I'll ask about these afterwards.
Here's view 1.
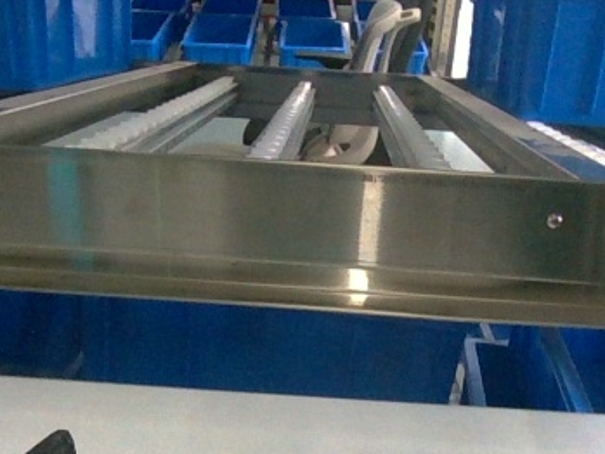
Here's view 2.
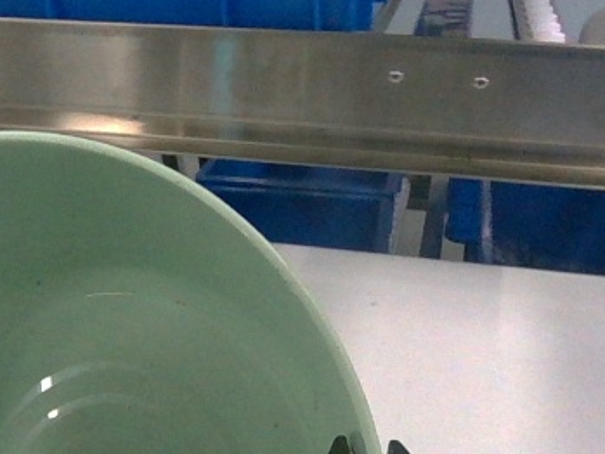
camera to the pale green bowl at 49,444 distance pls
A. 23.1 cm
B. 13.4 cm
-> B. 13.4 cm
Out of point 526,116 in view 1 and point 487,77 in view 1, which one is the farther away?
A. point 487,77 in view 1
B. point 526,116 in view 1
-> A. point 487,77 in view 1
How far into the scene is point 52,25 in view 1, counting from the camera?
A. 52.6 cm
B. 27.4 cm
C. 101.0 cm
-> C. 101.0 cm
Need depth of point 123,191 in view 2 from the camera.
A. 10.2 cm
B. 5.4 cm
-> A. 10.2 cm
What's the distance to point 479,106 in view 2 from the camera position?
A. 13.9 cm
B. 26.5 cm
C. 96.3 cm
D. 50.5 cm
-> D. 50.5 cm
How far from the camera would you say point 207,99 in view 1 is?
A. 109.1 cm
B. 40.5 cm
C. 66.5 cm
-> A. 109.1 cm
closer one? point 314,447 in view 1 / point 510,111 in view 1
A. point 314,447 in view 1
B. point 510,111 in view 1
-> A. point 314,447 in view 1
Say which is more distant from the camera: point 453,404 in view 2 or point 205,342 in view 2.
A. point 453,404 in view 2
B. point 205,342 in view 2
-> A. point 453,404 in view 2
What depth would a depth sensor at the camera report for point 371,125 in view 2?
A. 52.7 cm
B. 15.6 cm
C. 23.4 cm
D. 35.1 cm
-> A. 52.7 cm
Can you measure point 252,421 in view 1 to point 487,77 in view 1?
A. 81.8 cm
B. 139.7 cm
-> A. 81.8 cm
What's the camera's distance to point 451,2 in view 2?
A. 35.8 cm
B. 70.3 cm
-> B. 70.3 cm
